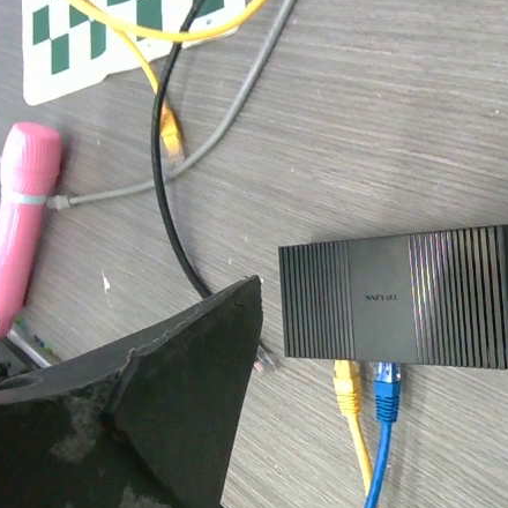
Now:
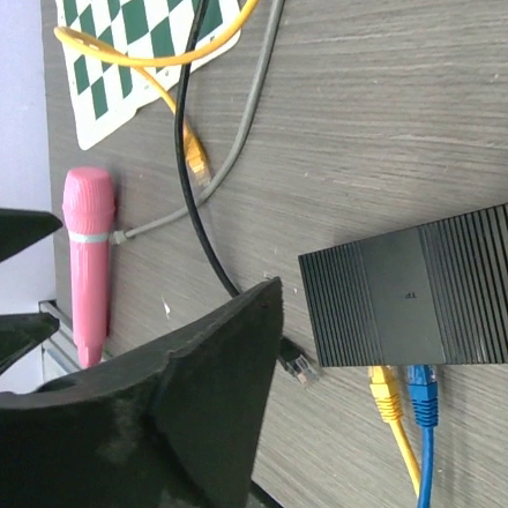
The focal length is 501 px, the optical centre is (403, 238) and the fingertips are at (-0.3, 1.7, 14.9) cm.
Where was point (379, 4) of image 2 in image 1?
[393, 25]
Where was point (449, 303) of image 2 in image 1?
[430, 308]
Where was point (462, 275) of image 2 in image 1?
[446, 284]
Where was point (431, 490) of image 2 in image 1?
[381, 484]
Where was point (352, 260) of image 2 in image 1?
[337, 258]
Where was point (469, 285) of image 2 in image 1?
[451, 294]
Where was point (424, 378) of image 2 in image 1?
[390, 376]
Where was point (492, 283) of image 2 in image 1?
[474, 294]
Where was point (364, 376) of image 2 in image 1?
[323, 371]
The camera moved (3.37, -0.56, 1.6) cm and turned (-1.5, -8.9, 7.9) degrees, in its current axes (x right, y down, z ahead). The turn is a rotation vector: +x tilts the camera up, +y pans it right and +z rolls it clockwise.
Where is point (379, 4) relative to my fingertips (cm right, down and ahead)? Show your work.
Match in image 1: (393, 25)
Lens distortion: small
With the camera's turn undone = (393, 25) rotated by (1.5, 8.9, -7.9) degrees = (441, 6)
Parallax in x = 441 − 379 = 62 px
Pixels from centre = 441 − 403 = 38 px
Depth = (focal length × move right − pixels from centre × move ahead) / parallax = (501 × 3.37 − 38 × 1.6) / 62 = (1688.37 − 60.8) / 62 = 1627.57 / 62 = 26.3 cm
Right of the camera = (x − centre x) × depth / focal length = (379 − 403) × 26.3 / 501 = -1.3 cm
Down from the camera = (y − centre y) × depth / focal length = (4 − 238) × 26.3 / 501 = -12.3 cm
Offset = (right, down, depth) − fingertips = (-1.3, -12.3, 26.3) − (-0.3, 1.7, 14.9) = (-1.0, -14.0, 11.4) cm
Between the fingers? no
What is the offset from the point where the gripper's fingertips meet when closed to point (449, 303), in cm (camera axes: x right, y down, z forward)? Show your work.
Match in image 1: (430, 308)
Lens distortion: small
With the camera's turn undone = (430, 308) rotated by (1.5, 8.9, -7.9) degrees = (518, 286)
Parallax in x = 518 − 449 = 69 px
Pixels from centre = 518 − 403 = 115 px
Depth = (focal length × move right − pixels from centre × move ahead) / parallax = (501 × 3.37 − 115 × 1.6) / 69 = (1688.37 − 184) / 69 = 1504.37 / 69 = 21.8 cm
Right of the camera = (x − centre x) × depth / focal length = (449 − 403) × 21.8 / 501 = 2.0 cm
Down from the camera = (y − centre y) × depth / focal length = (303 − 238) × 21.8 / 501 = 2.8 cm
Offset = (right, down, depth) − fingertips = (2.0, 2.8, 21.8) − (-0.3, 1.7, 14.9) = (2.3, 1.1, 6.9) cm
Between the fingers? no
